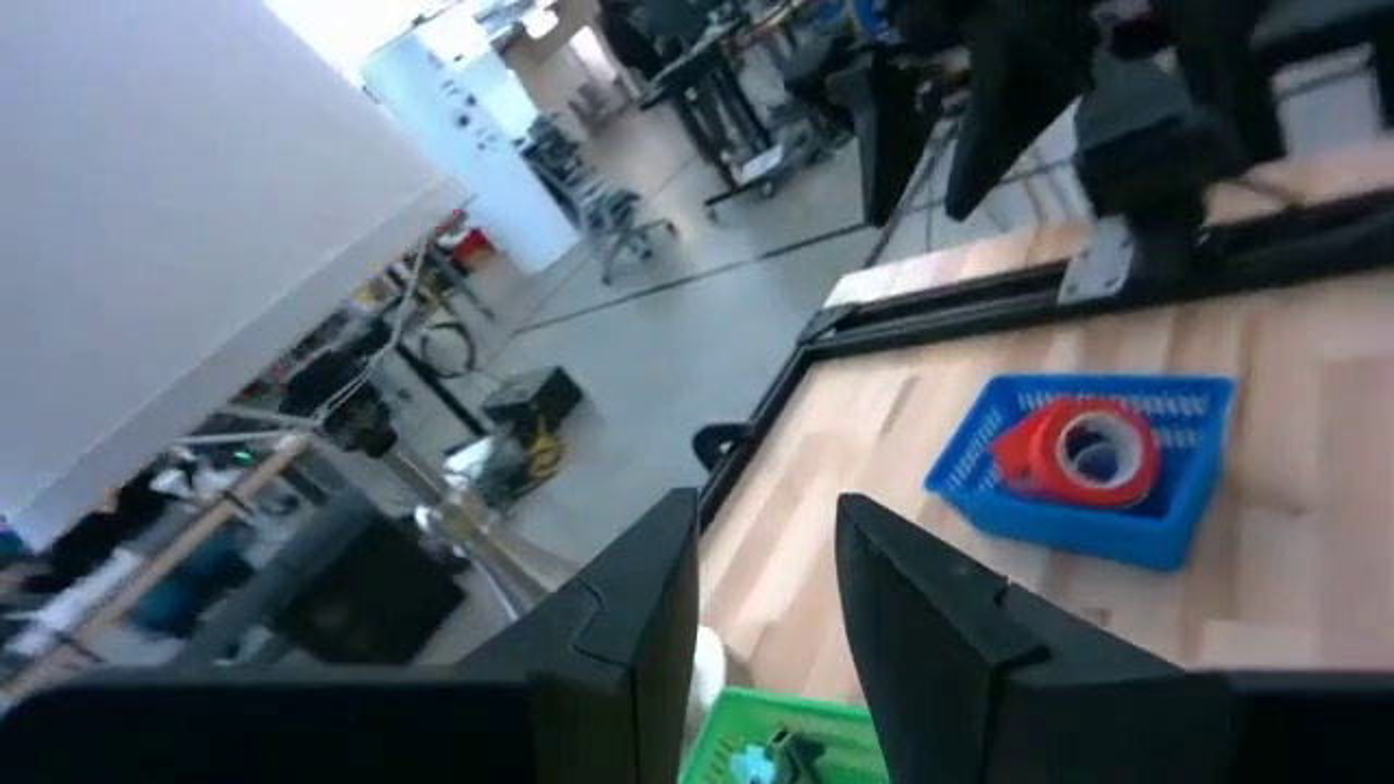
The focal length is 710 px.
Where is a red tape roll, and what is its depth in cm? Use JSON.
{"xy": [1077, 434], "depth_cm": 41.7}
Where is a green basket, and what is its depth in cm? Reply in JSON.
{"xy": [752, 715], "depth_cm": 42.6}
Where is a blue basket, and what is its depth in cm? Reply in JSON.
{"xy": [1140, 534], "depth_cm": 37.9}
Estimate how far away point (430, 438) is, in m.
3.342
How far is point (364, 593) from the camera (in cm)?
221.7
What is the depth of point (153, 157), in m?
0.286
